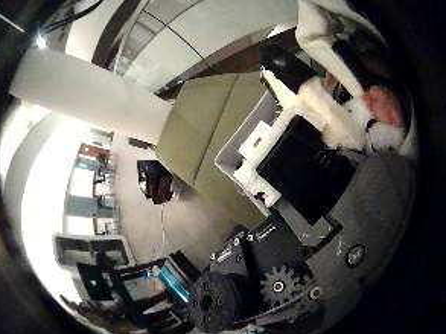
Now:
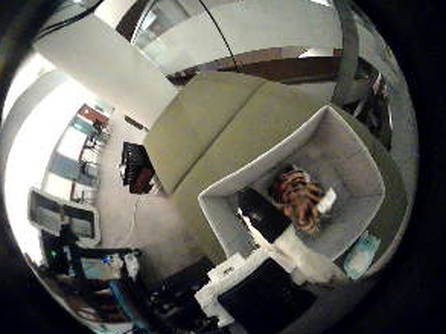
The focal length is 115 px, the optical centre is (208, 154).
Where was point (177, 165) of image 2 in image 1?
[191, 159]
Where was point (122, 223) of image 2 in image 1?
[153, 238]
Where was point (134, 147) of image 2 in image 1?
[148, 162]
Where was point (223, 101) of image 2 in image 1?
[211, 100]
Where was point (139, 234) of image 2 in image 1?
[171, 241]
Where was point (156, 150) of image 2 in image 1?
[168, 154]
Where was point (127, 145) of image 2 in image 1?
[140, 163]
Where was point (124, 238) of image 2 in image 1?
[158, 251]
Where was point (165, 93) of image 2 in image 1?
[160, 109]
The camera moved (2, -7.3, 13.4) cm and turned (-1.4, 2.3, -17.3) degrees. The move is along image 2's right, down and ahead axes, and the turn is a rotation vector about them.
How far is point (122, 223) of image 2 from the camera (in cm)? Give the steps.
Match in image 1: (153, 238)
Lens distortion: too large to triangulate
Depth ≈ 139.3 cm
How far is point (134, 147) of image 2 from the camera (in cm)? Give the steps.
Match in image 1: (148, 162)
Lens distortion: too large to triangulate
Depth ≈ 97.2 cm
